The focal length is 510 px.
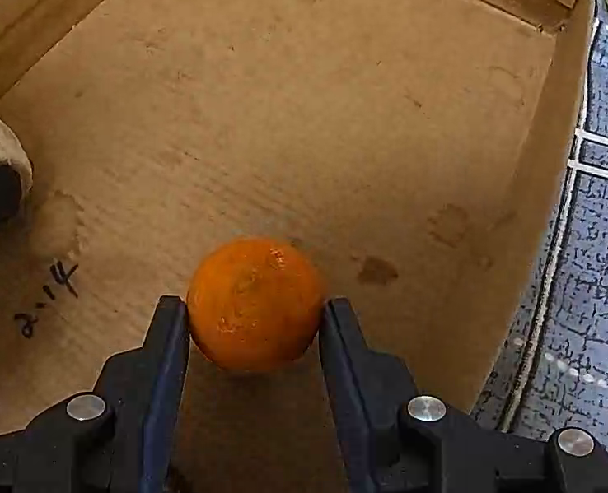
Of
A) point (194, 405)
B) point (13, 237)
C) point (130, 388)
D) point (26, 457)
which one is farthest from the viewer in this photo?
point (13, 237)

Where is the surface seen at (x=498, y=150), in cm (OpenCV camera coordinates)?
(6.7, -3.1, 16.3)

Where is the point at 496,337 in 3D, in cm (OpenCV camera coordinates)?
(4.2, 2.1, 10.4)

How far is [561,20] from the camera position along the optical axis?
7.02 inches

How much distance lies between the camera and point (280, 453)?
4.94 inches

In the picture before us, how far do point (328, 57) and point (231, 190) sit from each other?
0.067 metres

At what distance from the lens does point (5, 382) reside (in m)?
0.131

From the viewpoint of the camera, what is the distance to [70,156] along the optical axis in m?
0.164

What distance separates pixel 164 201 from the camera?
156mm

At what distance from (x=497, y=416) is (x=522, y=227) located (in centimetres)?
5.2

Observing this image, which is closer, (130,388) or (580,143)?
(130,388)

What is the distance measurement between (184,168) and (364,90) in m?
0.069

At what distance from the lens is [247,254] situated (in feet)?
0.390

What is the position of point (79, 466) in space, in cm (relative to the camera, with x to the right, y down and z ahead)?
(-3.3, 3.5, 6.6)

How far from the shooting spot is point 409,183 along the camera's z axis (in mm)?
158

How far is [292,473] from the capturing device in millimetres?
124

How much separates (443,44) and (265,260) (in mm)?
123

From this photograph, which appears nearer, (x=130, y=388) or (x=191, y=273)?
(x=130, y=388)

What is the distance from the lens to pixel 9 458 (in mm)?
68

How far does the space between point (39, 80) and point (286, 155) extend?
113 millimetres

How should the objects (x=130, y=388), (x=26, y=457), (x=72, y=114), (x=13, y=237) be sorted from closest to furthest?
(x=26, y=457) → (x=130, y=388) → (x=13, y=237) → (x=72, y=114)

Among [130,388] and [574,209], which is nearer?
[130,388]

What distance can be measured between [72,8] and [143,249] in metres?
0.128
